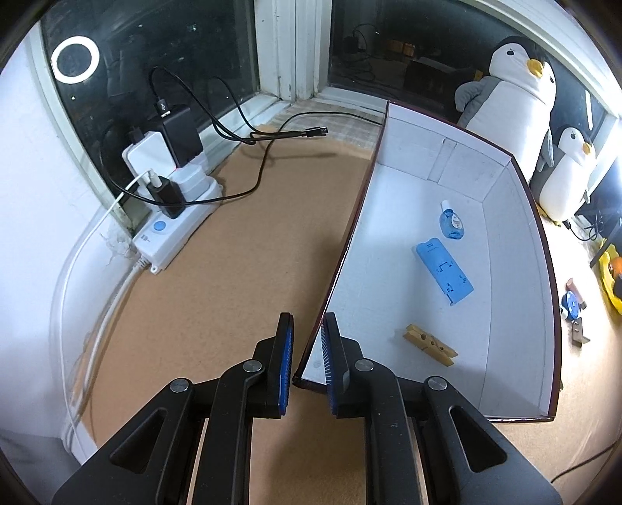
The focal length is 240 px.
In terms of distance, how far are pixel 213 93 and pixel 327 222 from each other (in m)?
0.296

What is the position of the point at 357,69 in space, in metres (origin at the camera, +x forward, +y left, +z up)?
(0.391, -0.112, 0.411)

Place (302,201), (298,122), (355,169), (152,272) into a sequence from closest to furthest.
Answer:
(152,272)
(302,201)
(355,169)
(298,122)

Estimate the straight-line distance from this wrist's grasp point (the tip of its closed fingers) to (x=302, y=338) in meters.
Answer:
0.081

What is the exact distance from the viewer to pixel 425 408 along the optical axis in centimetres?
6.1

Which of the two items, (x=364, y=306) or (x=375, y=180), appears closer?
(x=364, y=306)

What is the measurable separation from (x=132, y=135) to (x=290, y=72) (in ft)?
1.165

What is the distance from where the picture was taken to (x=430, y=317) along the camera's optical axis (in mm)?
208

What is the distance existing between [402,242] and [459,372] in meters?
0.155

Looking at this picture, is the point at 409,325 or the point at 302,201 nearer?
the point at 409,325

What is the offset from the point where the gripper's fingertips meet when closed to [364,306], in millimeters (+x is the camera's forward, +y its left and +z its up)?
(85, -55, -10)

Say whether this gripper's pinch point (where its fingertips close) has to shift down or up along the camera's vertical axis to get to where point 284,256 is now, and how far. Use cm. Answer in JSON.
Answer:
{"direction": "up", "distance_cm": 3.7}

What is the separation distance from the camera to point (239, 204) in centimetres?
27.9

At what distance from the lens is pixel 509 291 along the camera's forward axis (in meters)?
0.185

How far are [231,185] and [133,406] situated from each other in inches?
11.42

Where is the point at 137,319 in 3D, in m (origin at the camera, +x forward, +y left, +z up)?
(0.201, 0.178, -0.065)

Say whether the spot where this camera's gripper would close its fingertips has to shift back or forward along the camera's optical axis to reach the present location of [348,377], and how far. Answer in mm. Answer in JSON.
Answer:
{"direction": "back", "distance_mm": 54}

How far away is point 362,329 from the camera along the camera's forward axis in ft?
0.671

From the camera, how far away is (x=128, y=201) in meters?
0.245

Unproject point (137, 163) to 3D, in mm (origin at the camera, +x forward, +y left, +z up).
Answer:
(185, 172, 97)

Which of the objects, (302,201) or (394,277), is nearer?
(394,277)

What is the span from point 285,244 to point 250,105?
32.1cm

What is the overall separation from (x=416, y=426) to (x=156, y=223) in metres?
0.287

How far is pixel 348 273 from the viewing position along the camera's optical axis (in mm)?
232

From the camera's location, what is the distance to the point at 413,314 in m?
0.210

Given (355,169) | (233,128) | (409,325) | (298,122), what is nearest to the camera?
(409,325)

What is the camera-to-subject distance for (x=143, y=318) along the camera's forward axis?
20.3cm
